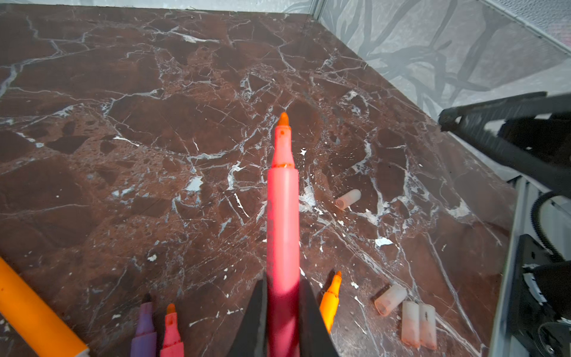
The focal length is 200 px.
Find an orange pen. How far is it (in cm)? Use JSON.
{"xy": [330, 301], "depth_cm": 19.1}
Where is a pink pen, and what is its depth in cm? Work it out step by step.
Location: (282, 174)
Endpoints: (267, 234), (299, 234)
Apparent size = 299 - 267 = 32 px
Physical size ≈ 1.4 cm
Depth = focal length × physical size / apparent size = 200 × 1.4 / 32 = 8.8 cm
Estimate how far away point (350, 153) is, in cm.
33.7
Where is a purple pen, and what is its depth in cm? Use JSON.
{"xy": [143, 344], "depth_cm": 13.9}
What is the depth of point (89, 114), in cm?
23.1
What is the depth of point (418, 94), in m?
0.574
